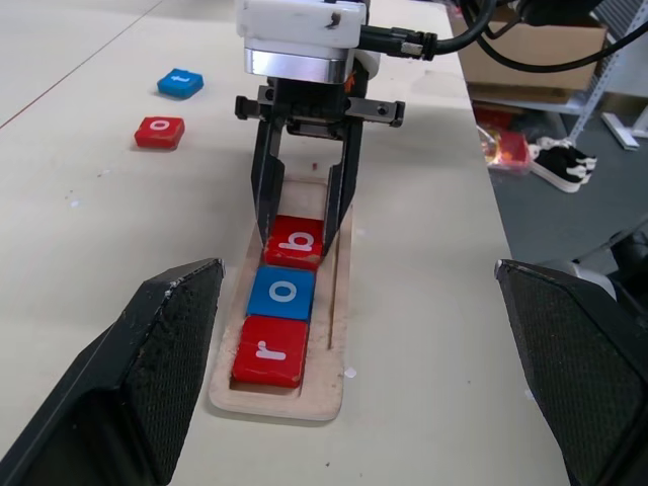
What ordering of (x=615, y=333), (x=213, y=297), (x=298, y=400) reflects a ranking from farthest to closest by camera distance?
(x=298, y=400)
(x=213, y=297)
(x=615, y=333)

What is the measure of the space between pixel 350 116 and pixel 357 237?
73 mm

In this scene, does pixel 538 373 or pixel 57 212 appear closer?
pixel 538 373

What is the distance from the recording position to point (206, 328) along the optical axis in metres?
0.089

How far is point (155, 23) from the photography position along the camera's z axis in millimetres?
452

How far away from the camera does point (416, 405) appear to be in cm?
17.8

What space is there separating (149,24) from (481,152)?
0.390 meters

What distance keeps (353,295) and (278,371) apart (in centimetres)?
6.1

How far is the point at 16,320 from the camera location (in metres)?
0.186

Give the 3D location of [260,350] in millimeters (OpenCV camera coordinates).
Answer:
(-29, 47, 183)

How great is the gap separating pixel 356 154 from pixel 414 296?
84 mm

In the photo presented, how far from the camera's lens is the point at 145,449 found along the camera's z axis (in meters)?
0.064

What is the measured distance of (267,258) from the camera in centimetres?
21.9

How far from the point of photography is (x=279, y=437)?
0.533ft

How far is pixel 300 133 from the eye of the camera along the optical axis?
225mm

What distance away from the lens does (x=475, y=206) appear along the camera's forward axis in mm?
281

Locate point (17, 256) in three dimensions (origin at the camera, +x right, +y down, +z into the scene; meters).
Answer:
(-0.163, 0.005, 0.211)

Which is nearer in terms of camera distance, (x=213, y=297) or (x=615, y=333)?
(x=615, y=333)

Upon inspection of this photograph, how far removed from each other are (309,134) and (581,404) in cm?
18.9

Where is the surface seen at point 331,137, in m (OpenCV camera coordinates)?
(0.005, -0.062, 0.227)

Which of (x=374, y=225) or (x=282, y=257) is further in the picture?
(x=374, y=225)

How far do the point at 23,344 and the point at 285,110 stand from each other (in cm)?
16.3

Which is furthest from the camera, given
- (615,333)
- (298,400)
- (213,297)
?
(298,400)
